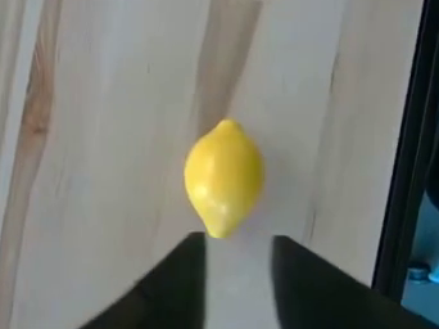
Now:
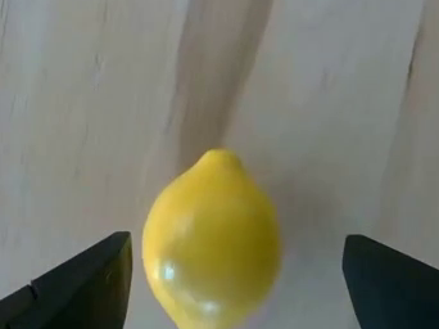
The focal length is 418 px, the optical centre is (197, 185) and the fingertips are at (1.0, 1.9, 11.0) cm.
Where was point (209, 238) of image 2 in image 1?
[224, 169]
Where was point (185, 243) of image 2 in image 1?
[211, 173]
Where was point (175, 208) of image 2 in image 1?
[203, 154]
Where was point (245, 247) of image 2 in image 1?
[245, 173]
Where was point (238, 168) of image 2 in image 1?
[239, 130]
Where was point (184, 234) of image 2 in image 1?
[209, 169]
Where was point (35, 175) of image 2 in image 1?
[107, 140]
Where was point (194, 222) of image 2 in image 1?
[215, 161]
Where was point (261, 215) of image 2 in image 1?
[253, 155]
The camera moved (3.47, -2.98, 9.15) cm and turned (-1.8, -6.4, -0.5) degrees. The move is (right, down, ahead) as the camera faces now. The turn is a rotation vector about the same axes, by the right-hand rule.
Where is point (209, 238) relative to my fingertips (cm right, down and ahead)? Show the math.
Same point in image 1: (224, 169)
Lens distortion: small
With the camera's turn undone = (224, 169) rotated by (1.8, 6.4, 0.5) degrees = (272, 156)
Shift in y = 156 − 238 = -82 px
Pixels from centre = 156 − 185 = -29 px
Depth = (focal length × move down − pixels from centre × move ahead) ÷ shift = (418 × (-2.98) − (-29) × 9.15) ÷ (-82) = (-1245.64 − (-265.35)) ÷ (-82) = -980.29 ÷ (-82) = 12.0 cm
Right of the camera = (x − centre x) × depth ÷ focal length = (209 − 197) × 12.0 ÷ 418 = 0.3 cm
Down from the camera = (y − centre y) × depth ÷ focal length = (238 − 185) × 12.0 ÷ 418 = 1.5 cm
Offset = (right, down, depth) − fingertips = (0.3, 1.5, 12.0) − (1.0, 1.9, 11.0) = (-0.7, -0.4, 1.0) cm
Is that point where the fingertips would close? maybe
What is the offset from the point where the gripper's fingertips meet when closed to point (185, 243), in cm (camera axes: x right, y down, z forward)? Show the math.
Same point in image 1: (211, 173)
Lens distortion: small
With the camera's turn undone = (211, 173) rotated by (1.8, 6.4, 0.5) degrees = (258, 160)
Shift in y = 160 − 243 = -83 px
Pixels from centre = 160 − 185 = -25 px
Depth = (focal length × move down − pixels from centre × move ahead) ÷ shift = (418 × (-2.98) − (-25) × 9.15) ÷ (-83) = (-1245.64 − (-228.75)) ÷ (-83) = -1016.89 ÷ (-83) = 12.3 cm
Right of the camera = (x − centre x) × depth ÷ focal length = (185 − 197) × 12.3 ÷ 418 = -0.4 cm
Down from the camera = (y − centre y) × depth ÷ focal length = (243 − 185) × 12.3 ÷ 418 = 1.7 cm
Offset = (right, down, depth) − fingertips = (-0.4, 1.7, 12.3) − (1.0, 1.9, 11.0) = (-1.4, -0.2, 1.3) cm
Is that point where the fingertips would close? maybe
